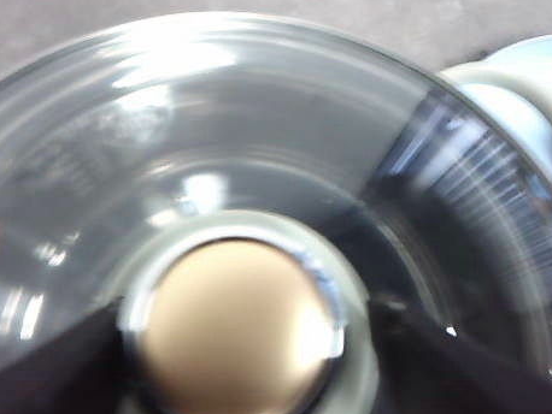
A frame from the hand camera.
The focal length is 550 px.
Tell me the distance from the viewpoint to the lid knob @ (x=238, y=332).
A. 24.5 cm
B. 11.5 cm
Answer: B
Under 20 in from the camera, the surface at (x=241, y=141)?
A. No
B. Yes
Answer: B
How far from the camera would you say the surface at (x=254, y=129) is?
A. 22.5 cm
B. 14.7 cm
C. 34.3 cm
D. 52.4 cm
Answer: A
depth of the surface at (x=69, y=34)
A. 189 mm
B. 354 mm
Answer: B
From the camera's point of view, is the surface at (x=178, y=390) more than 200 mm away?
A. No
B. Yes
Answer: A
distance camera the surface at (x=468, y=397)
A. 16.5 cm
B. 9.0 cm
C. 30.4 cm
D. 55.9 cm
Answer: B
